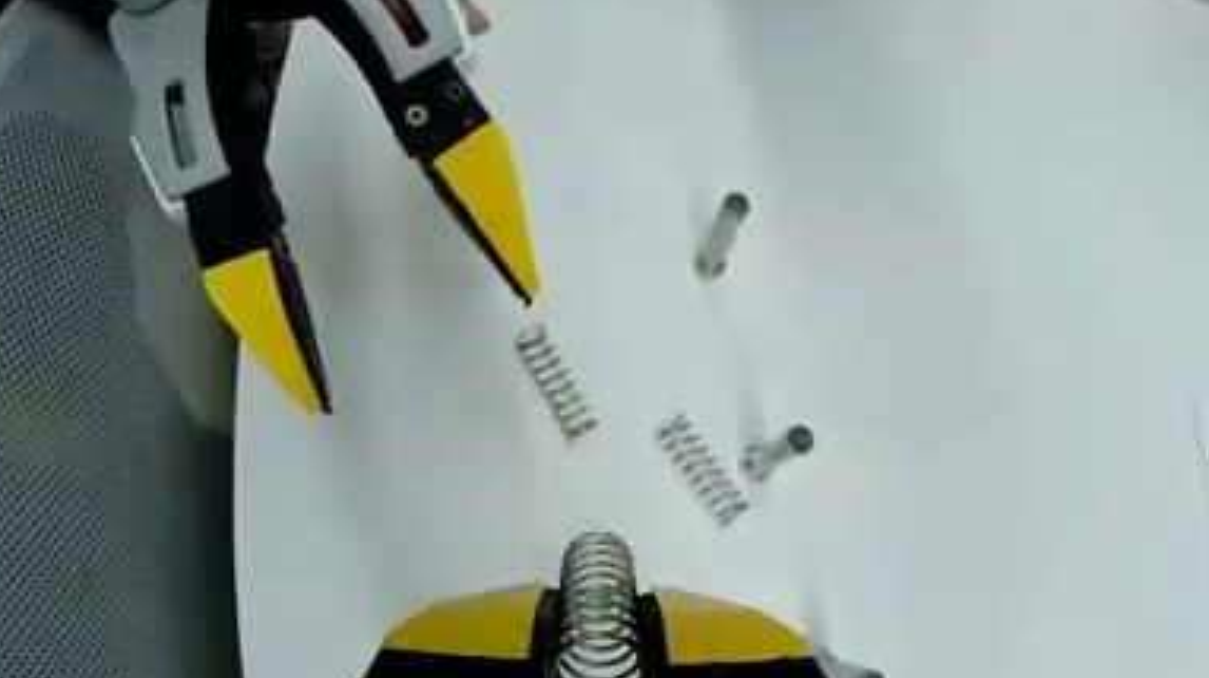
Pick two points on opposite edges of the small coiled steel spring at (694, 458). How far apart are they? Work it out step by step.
Physical size ≈ 5.3 cm
Endpoints: (666, 422), (738, 514)
Apparent size = √((738 − 666)² + (514 − 422)²) = 117 px
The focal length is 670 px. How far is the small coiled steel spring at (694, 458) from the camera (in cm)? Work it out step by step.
Depth = focal length × physical size ÷ apparent size = 670 × 5.3 ÷ 117 = 30.4 cm
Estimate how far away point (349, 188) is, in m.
0.334
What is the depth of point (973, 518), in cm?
28.1
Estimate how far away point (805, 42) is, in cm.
39.1
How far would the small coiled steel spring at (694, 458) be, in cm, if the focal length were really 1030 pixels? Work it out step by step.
Depth = focal length × physical size ÷ apparent size = 1030 × 5.3 ÷ 117 = 46.7 cm
